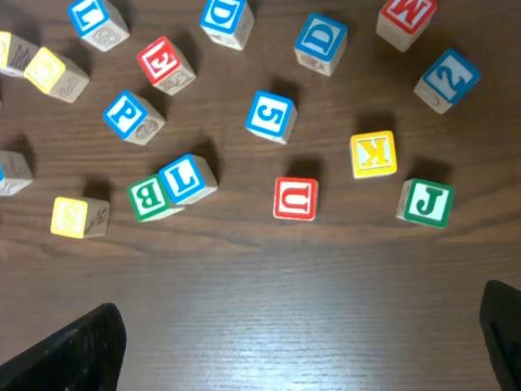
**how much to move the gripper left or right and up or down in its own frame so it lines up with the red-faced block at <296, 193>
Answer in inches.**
0.2 in right, 1.4 in down

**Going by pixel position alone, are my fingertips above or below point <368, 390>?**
above

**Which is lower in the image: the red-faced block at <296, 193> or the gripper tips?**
the gripper tips

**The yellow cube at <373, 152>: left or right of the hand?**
right

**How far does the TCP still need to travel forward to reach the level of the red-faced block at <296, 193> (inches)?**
6.5 in

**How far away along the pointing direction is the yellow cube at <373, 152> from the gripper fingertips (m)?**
0.171 m

